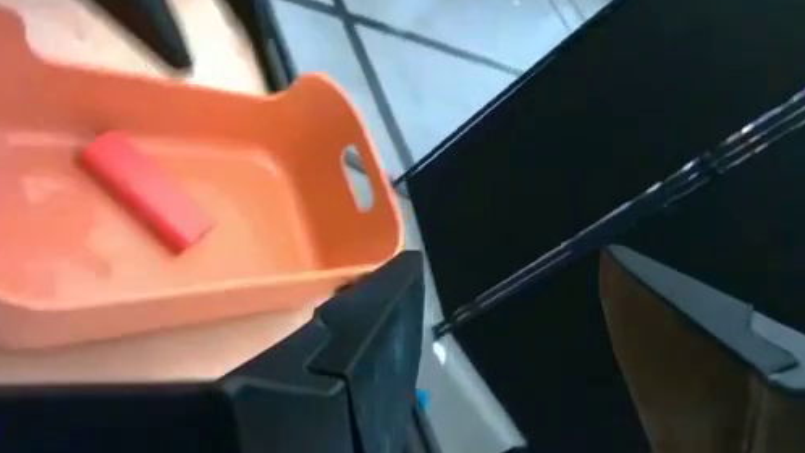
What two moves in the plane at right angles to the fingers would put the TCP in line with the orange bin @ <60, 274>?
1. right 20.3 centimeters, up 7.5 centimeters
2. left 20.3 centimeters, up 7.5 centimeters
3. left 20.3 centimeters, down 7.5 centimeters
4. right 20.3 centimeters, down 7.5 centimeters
3
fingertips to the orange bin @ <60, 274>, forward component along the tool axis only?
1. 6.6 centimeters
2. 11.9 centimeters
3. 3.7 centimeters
2
